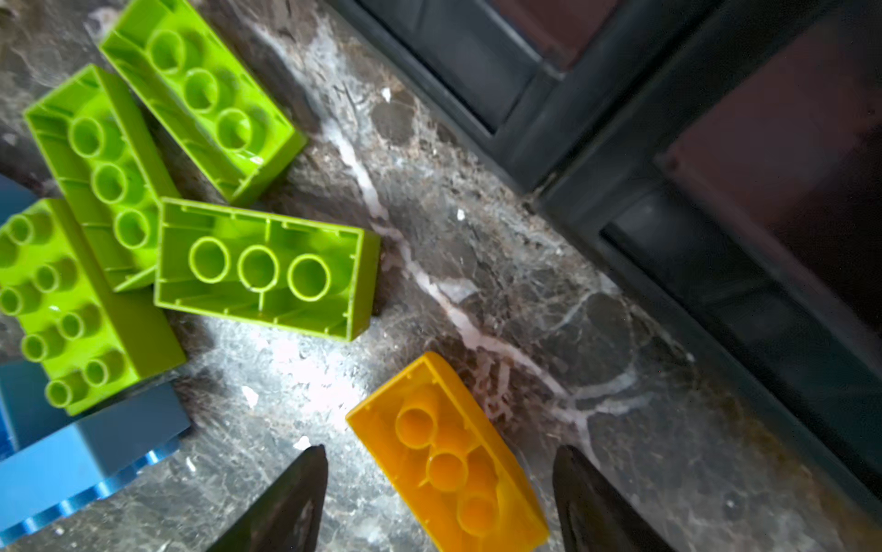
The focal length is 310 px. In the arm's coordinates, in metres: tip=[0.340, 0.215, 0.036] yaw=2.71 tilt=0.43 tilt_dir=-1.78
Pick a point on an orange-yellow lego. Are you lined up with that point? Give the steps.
Orange-yellow lego: at (421, 424)
Going straight down, the gripper lands at: (434, 462)
Error right in the image ≈ -0.004 m
Error up in the image ≈ 0.011 m
Image right, in the arm's axes = (cos(yaw), sin(yaw)) = (cos(2.71), sin(2.71)) = (-0.908, 0.418)
Image up, in the arm's axes = (-sin(yaw), cos(yaw)) = (-0.418, -0.908)
Move = error right × image right + error up × image up = -0.004 × (-0.908, 0.418) + 0.011 × (-0.418, -0.908) = (-0.001, -0.012) m
New position = tip + move = (0.340, 0.215) + (-0.001, -0.012) = (0.339, 0.203) m
Distance to move = √((-0.001)² + (-0.012)²) = 0.012 m
Lined up (within 0.02 m)? 0.012 < 0.02, so yes
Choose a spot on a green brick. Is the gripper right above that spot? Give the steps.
Green brick: at (277, 271)
Going straight down, the gripper lands at: (434, 462)
Error right in the image ≈ -0.047 m
Error up in the image ≈ 0.055 m
Image right, in the arm's axes = (cos(yaw), sin(yaw)) = (cos(2.71), sin(2.71)) = (-0.908, 0.418)
Image up, in the arm's axes = (-sin(yaw), cos(yaw)) = (-0.418, -0.908)
Move = error right × image right + error up × image up = -0.047 × (-0.908, 0.418) + 0.055 × (-0.418, -0.908) = (0.020, -0.070) m
New position = tip + move = (0.340, 0.215) + (0.020, -0.070) = (0.360, 0.145) m
Distance to move = √(0.020² + (-0.070)²) = 0.073 m
Lined up (within 0.02 m)? 0.073 ≥ 0.02, so no
